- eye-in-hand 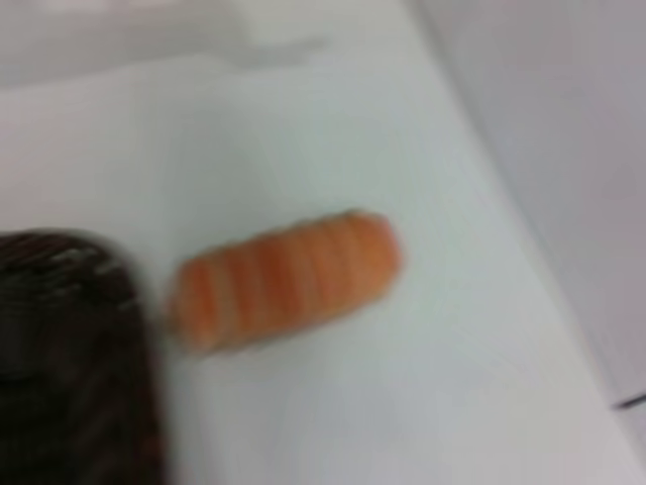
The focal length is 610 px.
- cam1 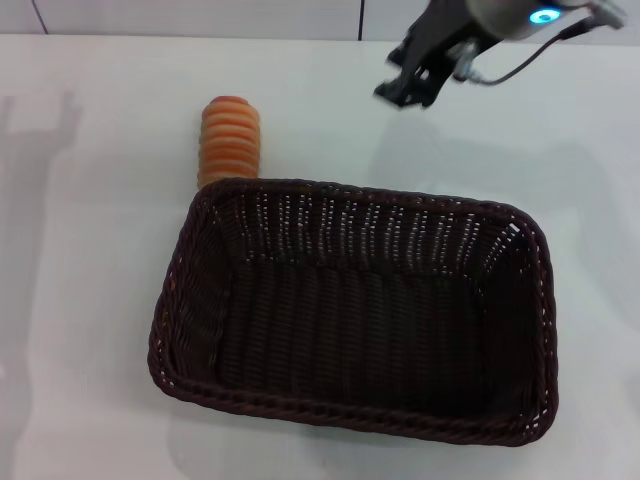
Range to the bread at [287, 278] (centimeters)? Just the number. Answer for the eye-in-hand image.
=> 35.3
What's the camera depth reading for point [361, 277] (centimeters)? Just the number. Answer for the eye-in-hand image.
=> 37.1
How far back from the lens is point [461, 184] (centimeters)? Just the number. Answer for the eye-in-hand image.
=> 47.5
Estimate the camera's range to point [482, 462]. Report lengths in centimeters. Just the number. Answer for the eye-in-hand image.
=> 36.3
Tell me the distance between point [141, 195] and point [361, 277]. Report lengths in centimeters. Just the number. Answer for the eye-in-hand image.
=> 15.5
